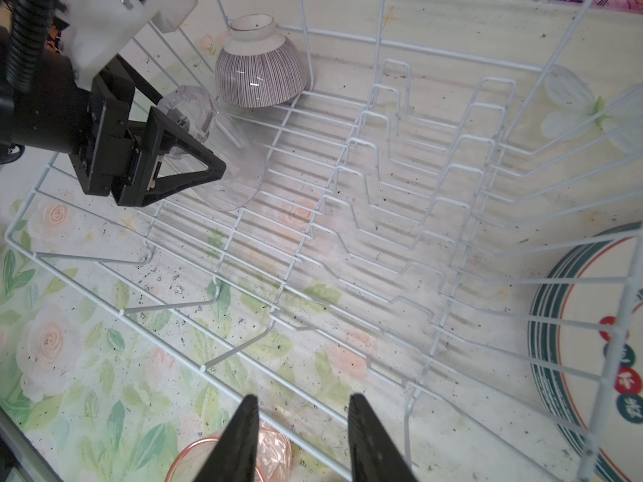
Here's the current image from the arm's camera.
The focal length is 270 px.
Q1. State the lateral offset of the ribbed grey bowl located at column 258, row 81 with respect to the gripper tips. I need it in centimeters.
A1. Should be 4.4 cm to the left.

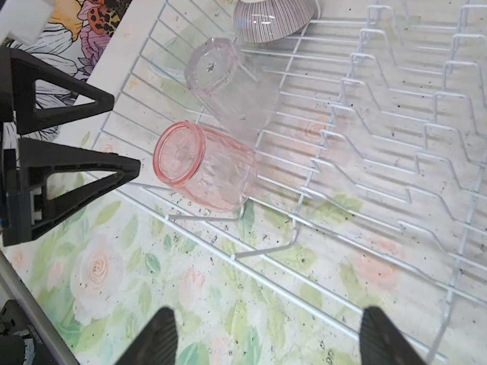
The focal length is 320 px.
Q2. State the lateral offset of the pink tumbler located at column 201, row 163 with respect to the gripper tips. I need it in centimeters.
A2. Should be 5.8 cm to the left.

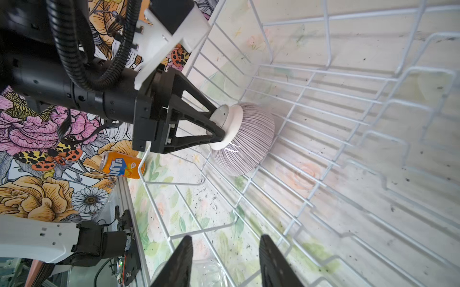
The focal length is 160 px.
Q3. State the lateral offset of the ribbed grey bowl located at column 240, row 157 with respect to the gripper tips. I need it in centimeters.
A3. Should be 2.2 cm to the right.

